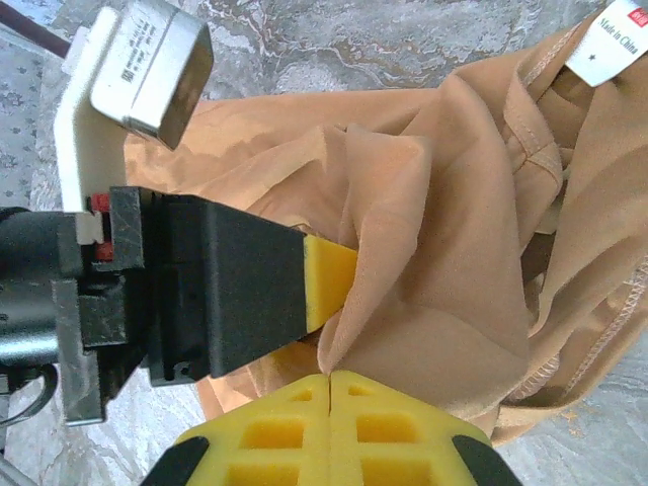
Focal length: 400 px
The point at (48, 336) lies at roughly 12.6 centimeters from the camera.
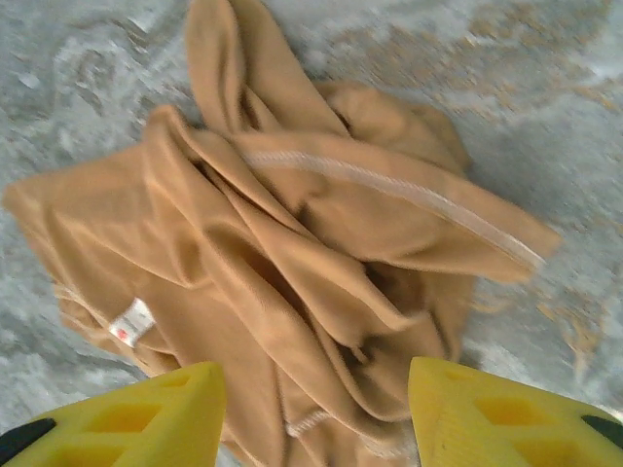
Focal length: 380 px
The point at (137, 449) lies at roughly 5.7 centimeters from the camera.
